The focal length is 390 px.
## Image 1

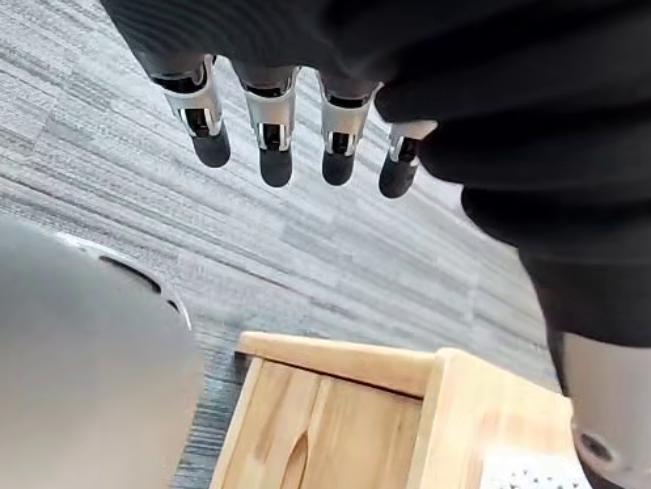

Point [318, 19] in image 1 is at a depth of 2.2 inches.
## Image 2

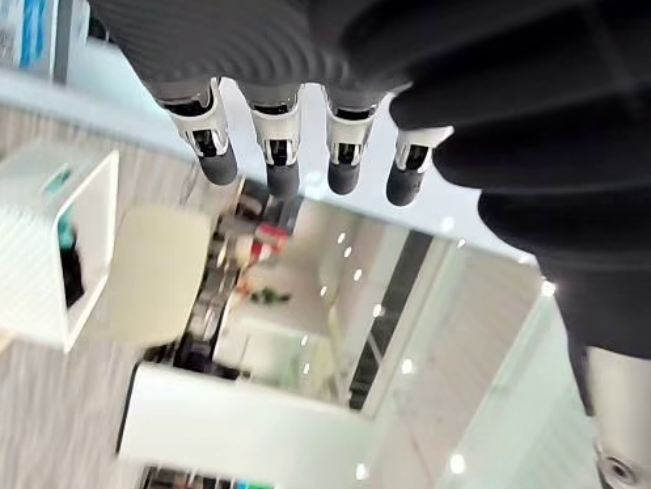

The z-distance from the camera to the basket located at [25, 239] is 25.4 inches.
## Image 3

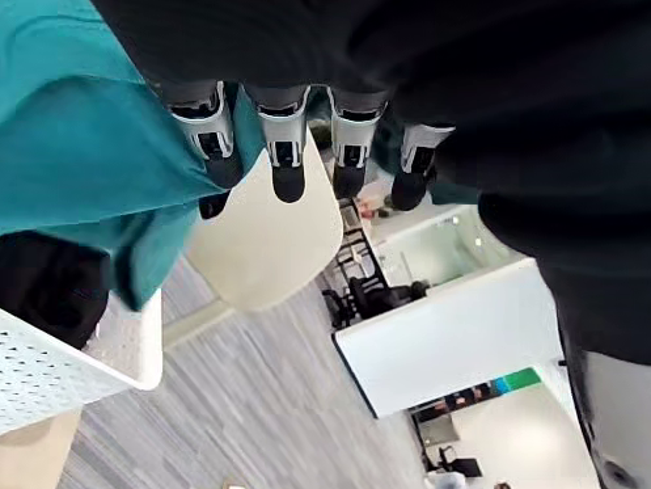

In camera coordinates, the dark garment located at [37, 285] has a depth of 12.5 inches.
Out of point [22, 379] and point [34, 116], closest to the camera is point [34, 116].
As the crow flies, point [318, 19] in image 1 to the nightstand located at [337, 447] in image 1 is 18.3 inches.
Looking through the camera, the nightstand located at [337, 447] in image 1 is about 17.5 inches away.
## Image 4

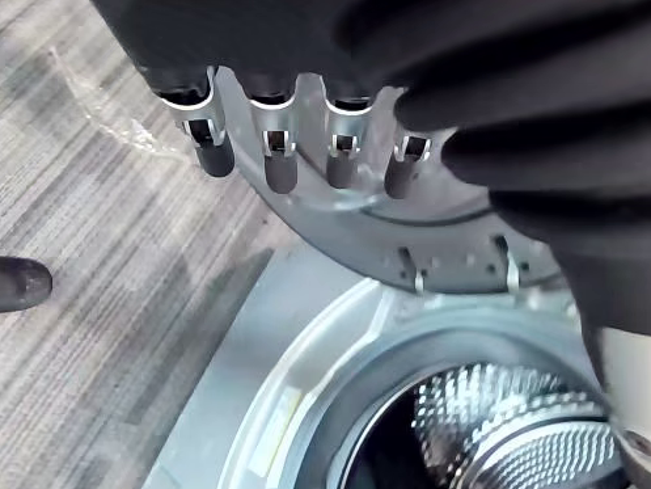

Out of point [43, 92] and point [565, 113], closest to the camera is point [565, 113].
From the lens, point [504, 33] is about 2.3 inches away.
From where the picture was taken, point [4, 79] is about 20.6 inches away.
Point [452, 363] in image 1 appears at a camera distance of 13.1 inches.
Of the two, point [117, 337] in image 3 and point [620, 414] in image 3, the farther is point [117, 337] in image 3.
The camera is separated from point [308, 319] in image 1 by 29.7 inches.
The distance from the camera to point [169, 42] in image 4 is 3.7 inches.
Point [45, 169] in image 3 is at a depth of 7.5 inches.
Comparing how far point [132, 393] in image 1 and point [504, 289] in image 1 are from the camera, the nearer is point [132, 393] in image 1.
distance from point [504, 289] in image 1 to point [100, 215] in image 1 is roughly 37.9 inches
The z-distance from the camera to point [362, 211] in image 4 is 14.5 inches.
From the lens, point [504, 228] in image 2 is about 3.2 inches away.
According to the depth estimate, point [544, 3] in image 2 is 1.8 inches from the camera.
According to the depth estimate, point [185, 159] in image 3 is 7.0 inches from the camera.
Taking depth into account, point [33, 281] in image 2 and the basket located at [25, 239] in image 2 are 4.0 inches apart.
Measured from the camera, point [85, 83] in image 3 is 6.6 inches away.
